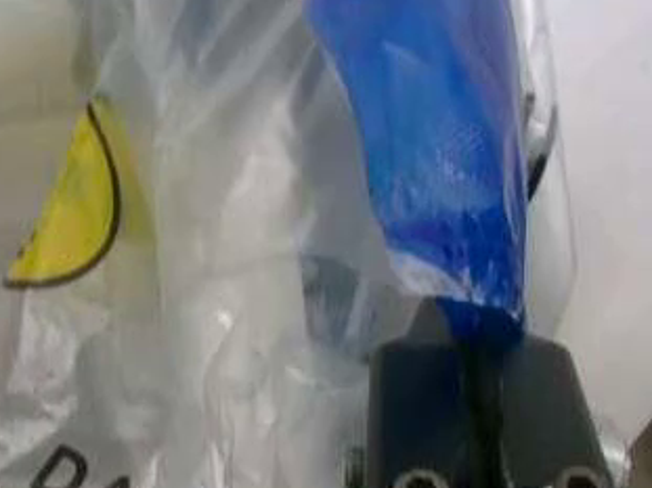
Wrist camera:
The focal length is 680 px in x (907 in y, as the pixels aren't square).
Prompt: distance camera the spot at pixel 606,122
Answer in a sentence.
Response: In this image, the depth of the spot at pixel 606,122 is roughly 437 millimeters.

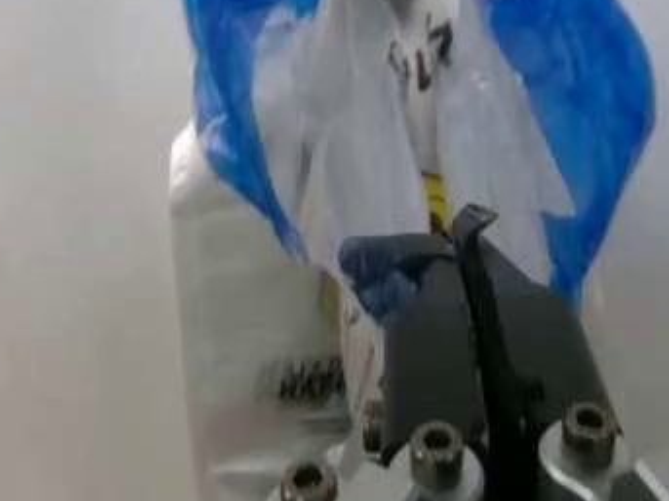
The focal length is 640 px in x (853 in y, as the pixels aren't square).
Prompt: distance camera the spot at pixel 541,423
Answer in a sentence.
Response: In this image, the depth of the spot at pixel 541,423 is roughly 92 millimeters.

